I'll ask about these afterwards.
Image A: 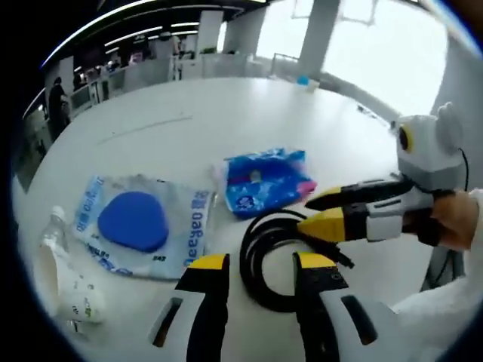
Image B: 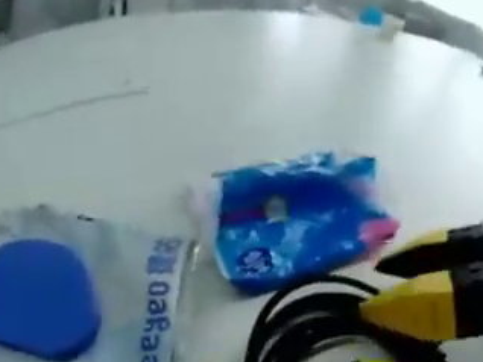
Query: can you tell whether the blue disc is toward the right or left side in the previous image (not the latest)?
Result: Left.
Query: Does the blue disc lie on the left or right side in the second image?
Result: Left.
